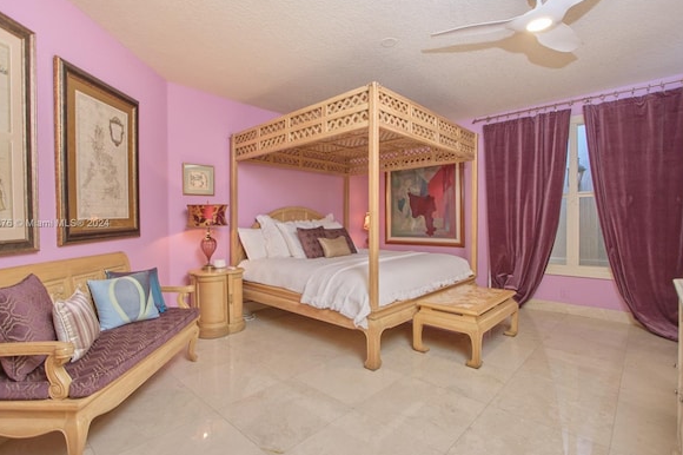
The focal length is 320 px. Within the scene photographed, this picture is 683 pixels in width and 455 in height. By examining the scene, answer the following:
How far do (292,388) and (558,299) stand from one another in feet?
11.6

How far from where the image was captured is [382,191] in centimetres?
560

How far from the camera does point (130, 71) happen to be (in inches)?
108

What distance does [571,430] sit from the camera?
179cm

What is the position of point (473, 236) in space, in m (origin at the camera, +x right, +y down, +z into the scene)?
(1.62, 0.11, 4.01)

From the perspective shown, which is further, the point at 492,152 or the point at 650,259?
the point at 492,152

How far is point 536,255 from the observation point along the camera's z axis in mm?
4006

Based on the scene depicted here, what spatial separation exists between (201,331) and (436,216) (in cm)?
355

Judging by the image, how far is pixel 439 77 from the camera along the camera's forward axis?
3221 millimetres

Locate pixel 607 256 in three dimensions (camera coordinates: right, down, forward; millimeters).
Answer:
(3006, 324, 3733)

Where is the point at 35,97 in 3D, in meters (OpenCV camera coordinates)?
(-1.82, -0.77, 1.88)

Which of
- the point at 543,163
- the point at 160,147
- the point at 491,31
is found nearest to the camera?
the point at 491,31

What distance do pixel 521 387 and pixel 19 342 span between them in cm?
287

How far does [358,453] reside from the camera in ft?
5.27

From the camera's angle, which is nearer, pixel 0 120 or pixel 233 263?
pixel 0 120

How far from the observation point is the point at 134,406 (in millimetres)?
2000

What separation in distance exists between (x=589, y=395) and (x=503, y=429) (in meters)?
0.81

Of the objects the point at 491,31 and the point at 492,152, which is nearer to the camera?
the point at 491,31

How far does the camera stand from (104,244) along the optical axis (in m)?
2.49

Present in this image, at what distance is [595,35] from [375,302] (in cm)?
265

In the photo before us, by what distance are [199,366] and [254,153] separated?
217 cm

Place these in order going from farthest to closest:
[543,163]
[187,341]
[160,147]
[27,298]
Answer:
1. [543,163]
2. [160,147]
3. [187,341]
4. [27,298]

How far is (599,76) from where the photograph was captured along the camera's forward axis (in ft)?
10.5
